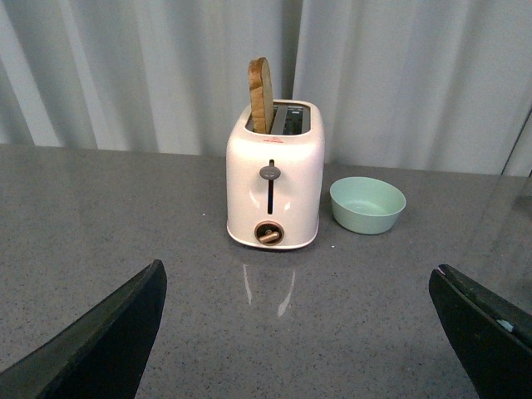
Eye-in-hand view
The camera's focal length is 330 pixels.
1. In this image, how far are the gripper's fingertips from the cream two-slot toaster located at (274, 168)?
It measures 28.9 cm.
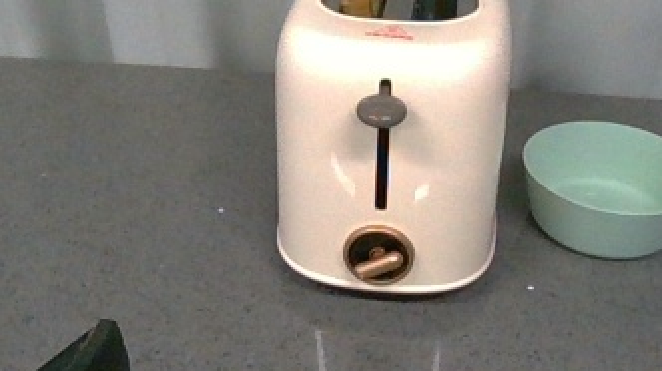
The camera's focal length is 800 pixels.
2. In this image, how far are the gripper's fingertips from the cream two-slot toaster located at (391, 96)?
It measures 29.6 cm.
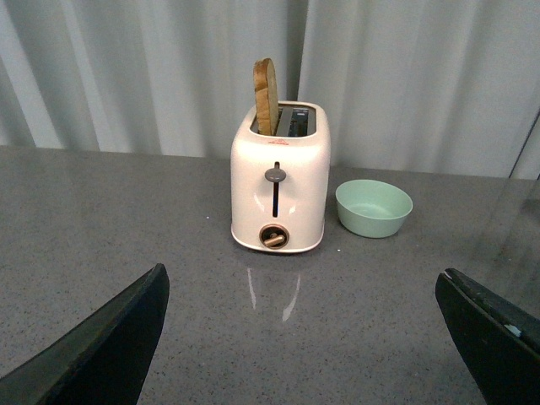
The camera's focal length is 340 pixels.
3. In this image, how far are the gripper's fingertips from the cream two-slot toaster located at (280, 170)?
It measures 29.1 cm.
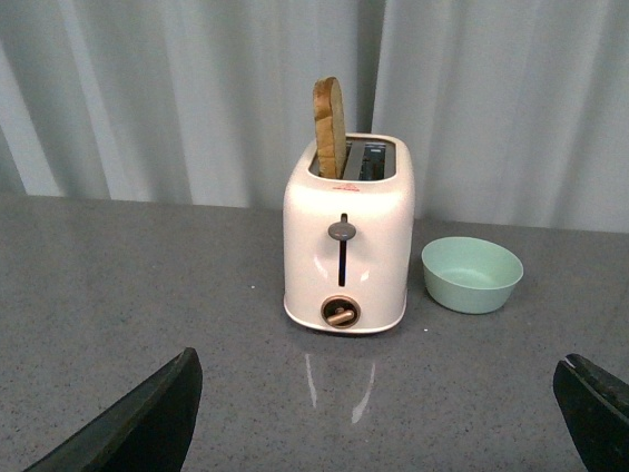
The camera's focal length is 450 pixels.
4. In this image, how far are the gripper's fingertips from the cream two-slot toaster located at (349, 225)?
It measures 29.2 cm.
